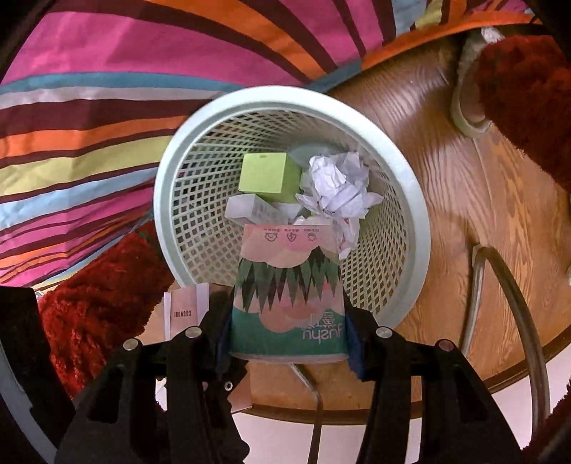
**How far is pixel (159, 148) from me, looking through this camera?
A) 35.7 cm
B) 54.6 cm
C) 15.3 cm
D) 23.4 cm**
C

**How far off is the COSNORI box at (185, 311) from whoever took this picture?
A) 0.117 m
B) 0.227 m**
A

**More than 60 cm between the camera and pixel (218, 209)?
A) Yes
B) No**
B

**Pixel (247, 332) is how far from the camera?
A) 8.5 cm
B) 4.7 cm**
A

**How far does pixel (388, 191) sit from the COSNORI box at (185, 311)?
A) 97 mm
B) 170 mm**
B

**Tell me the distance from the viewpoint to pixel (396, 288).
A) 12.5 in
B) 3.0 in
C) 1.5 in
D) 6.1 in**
D

